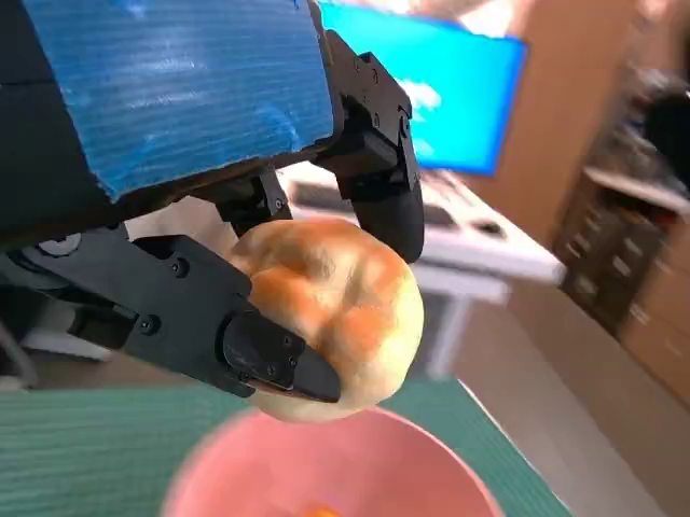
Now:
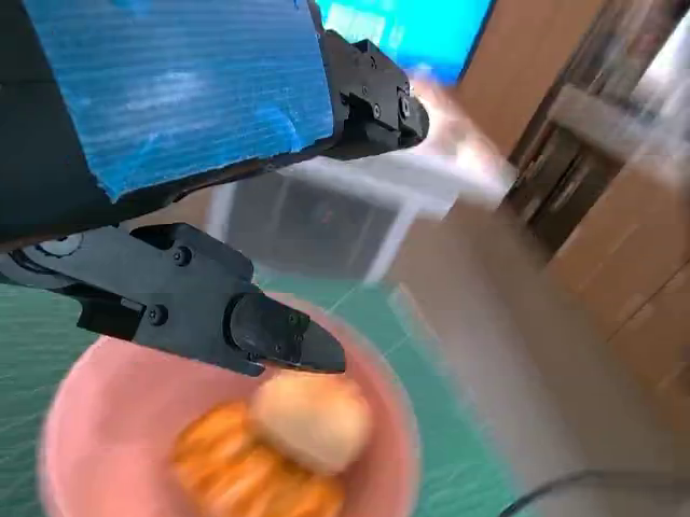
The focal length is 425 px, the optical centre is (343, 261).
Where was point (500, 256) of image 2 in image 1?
[564, 341]
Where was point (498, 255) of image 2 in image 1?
[561, 340]
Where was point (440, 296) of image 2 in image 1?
[506, 391]
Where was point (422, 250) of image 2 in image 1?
[478, 343]
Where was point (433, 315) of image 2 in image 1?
[503, 411]
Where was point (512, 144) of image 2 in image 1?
[552, 227]
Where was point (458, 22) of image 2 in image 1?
[478, 129]
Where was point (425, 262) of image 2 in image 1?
[484, 355]
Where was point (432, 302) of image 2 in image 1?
[499, 397]
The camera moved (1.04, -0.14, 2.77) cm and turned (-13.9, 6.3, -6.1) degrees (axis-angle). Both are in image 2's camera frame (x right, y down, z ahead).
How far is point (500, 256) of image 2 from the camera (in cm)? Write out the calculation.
In image 1: (564, 341)
Lens distortion: small
Without the rotation = (564, 341) rotated by (13.9, -6.3, 6.1) degrees = (500, 255)
Disparity in y = 255 - 256 = -1 px, too small to triangulate
Depth ≈ 241.4 cm
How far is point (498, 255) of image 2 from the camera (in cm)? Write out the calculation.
In image 1: (561, 340)
Lens distortion: small
Without the rotation = (561, 340) rotated by (13.9, -6.3, 6.1) degrees = (498, 254)
Disparity in y = 254 - 255 = -1 px, too small to triangulate
Depth ≈ 241.5 cm
